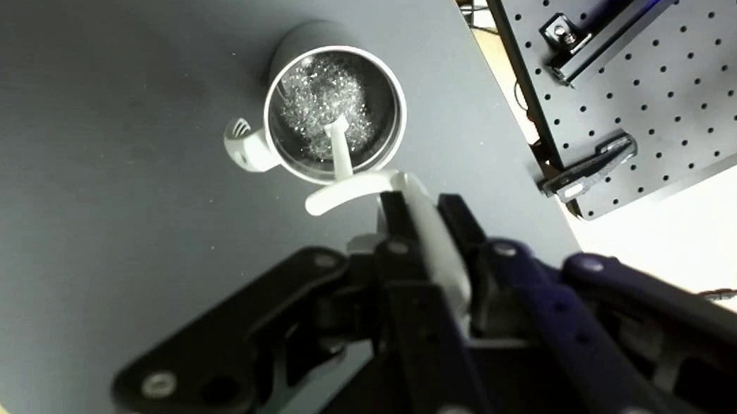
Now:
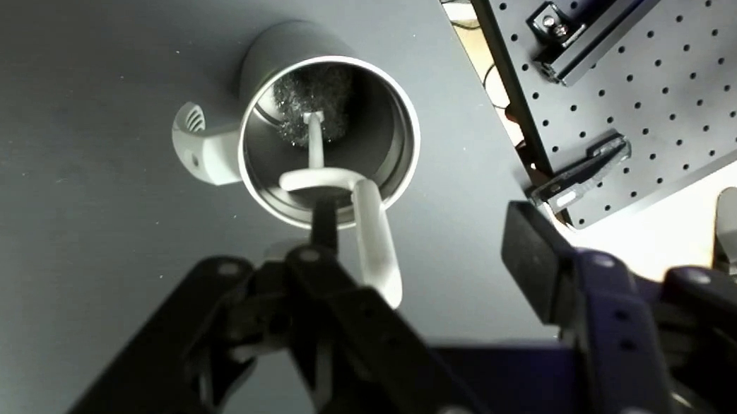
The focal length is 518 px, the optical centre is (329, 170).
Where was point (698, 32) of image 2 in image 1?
[702, 41]
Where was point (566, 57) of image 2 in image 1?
[574, 62]
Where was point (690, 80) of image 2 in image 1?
[695, 86]
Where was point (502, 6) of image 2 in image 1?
[517, 16]
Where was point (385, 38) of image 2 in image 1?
[412, 44]
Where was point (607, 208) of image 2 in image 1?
[615, 201]
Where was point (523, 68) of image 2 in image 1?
[536, 72]
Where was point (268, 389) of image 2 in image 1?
hidden
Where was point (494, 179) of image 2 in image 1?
[509, 170]
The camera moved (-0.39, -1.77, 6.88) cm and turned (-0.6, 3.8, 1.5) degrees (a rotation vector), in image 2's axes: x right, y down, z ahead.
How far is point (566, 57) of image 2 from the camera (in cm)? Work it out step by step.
In image 1: (574, 62)
Lens distortion: small
Without the rotation = (574, 62) rotated by (0.6, -3.8, -1.5) degrees = (531, 54)
Parallax in x = 531 - 566 = -35 px
Pixels from centre = 531 - 329 = 202 px
Depth = (focal length × move right - pixels from centre × move ahead) / parallax = (518 × (-0.39) - 202 × 6.88) / (-35) = (-202.02 - 1389.76) / (-35) = -1591.78 / (-35) = 45.5 cm
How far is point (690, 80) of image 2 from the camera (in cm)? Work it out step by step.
In image 1: (695, 86)
Lens distortion: small
Without the rotation = (695, 86) rotated by (0.6, -3.8, -1.5) degrees = (644, 75)
Parallax in x = 644 - 690 = -46 px
Pixels from centre = 644 - 329 = 315 px
Depth = (focal length × move right - pixels from centre × move ahead) / parallax = (518 × (-0.39) - 315 × 6.88) / (-46) = (-202.02 - 2167.2) / (-46) = -2369.22 / (-46) = 51.5 cm
